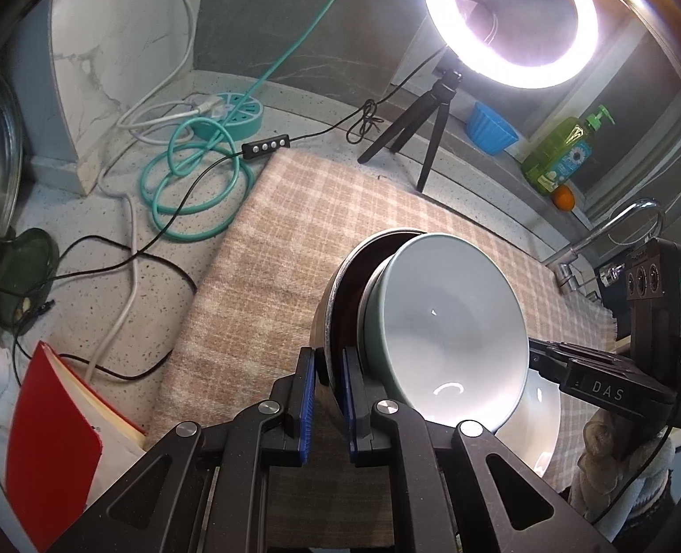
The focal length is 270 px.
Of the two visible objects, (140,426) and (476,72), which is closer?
(140,426)

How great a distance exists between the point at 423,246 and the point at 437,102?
289 mm

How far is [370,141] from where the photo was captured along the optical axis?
17.89 inches

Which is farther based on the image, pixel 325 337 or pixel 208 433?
pixel 325 337

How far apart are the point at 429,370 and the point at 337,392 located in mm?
53

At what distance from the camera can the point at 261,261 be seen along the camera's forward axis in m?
0.238

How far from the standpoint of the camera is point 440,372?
133 millimetres

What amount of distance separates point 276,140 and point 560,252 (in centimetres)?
55.5

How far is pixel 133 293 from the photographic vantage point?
0.203 metres

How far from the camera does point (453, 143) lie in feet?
1.427

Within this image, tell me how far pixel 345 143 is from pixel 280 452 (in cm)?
45.4

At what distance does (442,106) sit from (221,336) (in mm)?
382

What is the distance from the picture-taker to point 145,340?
196 mm

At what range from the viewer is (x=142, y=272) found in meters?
0.220

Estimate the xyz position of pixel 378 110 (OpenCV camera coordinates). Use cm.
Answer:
(6.9, -29.2, 41.0)

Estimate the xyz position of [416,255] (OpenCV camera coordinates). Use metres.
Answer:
(0.039, -0.011, 0.136)

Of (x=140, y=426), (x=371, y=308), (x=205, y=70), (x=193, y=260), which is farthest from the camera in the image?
(x=205, y=70)

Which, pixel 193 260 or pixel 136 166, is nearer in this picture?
pixel 193 260

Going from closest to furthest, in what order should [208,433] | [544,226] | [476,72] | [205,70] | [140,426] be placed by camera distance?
[208,433]
[140,426]
[205,70]
[476,72]
[544,226]

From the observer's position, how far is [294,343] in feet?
0.713

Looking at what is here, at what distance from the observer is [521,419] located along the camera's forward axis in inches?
9.04

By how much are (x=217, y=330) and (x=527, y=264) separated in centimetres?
49.5

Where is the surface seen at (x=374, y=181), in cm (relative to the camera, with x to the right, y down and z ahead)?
(4.6, -12.9, 35.1)
